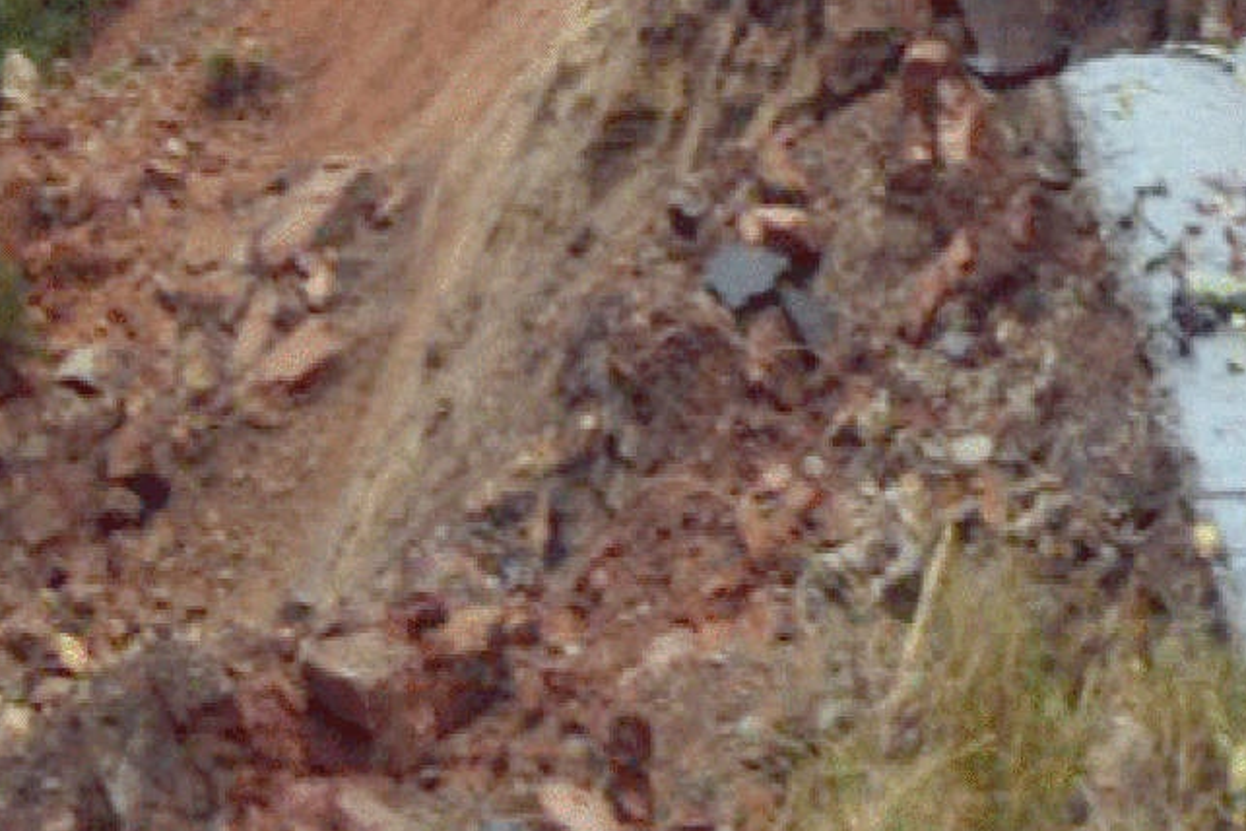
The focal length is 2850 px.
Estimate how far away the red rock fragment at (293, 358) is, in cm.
993.0
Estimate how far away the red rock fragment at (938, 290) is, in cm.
604.7
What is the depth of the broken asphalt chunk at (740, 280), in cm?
668.0
